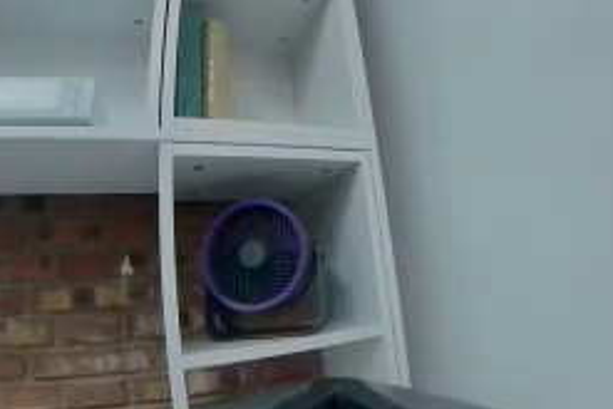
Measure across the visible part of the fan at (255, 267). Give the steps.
Actual size ≈ 16.1 cm
Opposite edges: (201, 272), (318, 263)
Size in pixels = √((318 − 201)² + (272 − 263)²) = 117 px
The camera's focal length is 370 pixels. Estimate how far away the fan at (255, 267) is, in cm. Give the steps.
Distance = focal length × actual size ÷ size in pixels = 370 × 16.1 ÷ 117 = 50.9 cm
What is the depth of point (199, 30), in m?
0.553
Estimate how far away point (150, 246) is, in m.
0.675
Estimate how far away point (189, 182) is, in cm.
52.9
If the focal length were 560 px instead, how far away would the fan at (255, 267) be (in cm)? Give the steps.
Distance = focal length × actual size ÷ size in pixels = 560 × 16.1 ÷ 117 = 77.1 cm
